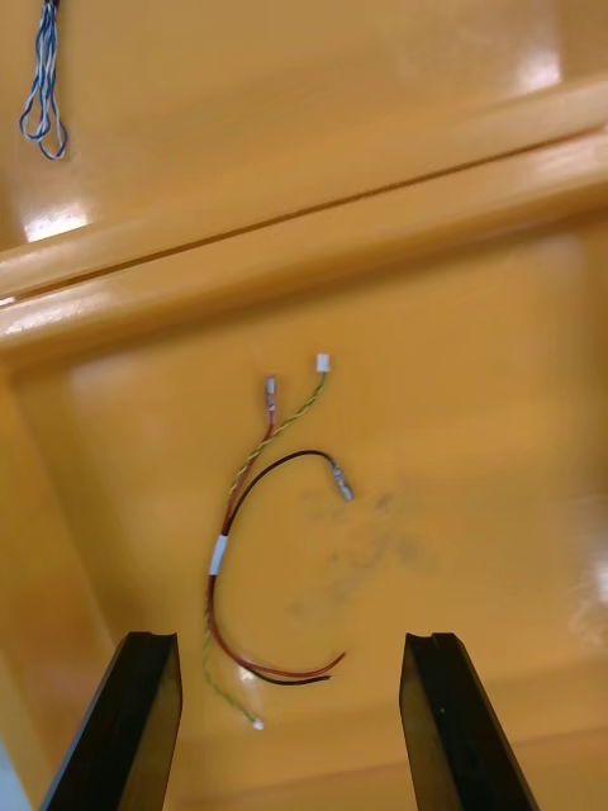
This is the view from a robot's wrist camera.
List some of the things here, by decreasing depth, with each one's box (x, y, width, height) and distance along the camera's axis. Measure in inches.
- red and black wire harness: [206, 376, 146, 311], 10.6 in
- blue and white cable: [19, 0, 49, 161], 8.4 in
- yellow plastic bin: [0, 0, 608, 811], 6.3 in

